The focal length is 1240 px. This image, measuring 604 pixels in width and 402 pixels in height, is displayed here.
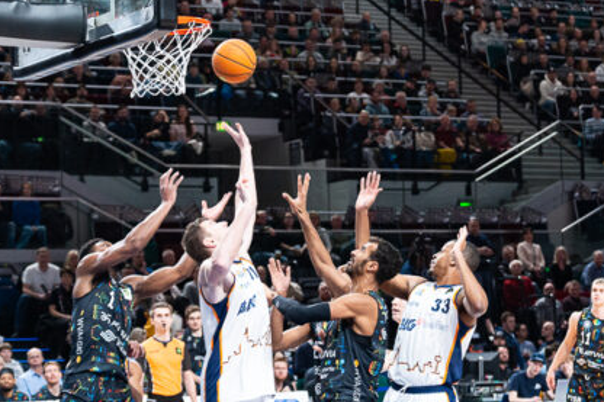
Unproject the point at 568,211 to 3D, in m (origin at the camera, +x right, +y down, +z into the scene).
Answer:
(4.83, 0.18, 22.46)

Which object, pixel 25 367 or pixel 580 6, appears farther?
pixel 580 6

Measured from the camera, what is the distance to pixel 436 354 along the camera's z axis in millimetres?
7898

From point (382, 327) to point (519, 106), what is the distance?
19.8 meters

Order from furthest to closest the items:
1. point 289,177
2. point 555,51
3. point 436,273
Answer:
point 555,51, point 289,177, point 436,273

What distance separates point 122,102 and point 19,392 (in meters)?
7.35

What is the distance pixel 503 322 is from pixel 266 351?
12.1 metres

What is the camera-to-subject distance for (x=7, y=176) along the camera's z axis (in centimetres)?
1788

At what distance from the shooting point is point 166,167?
19.3 m

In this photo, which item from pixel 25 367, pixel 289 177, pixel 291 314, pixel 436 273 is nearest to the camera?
pixel 291 314

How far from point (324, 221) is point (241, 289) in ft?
40.0

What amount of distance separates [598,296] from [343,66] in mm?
12801

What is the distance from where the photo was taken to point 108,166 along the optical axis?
61.2 ft

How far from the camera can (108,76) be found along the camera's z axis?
2137cm

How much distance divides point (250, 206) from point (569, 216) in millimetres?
15879

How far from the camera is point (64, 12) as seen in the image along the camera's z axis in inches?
343

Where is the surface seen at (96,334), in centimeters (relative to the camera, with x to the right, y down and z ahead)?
(-136, 88, 821)

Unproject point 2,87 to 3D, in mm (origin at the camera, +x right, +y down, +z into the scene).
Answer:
(-4851, -1831, 20269)

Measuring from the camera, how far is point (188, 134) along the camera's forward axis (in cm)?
2027

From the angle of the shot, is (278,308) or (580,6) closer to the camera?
(278,308)

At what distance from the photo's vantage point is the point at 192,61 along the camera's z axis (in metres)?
21.8

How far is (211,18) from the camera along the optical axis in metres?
23.9

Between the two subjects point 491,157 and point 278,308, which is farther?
point 491,157
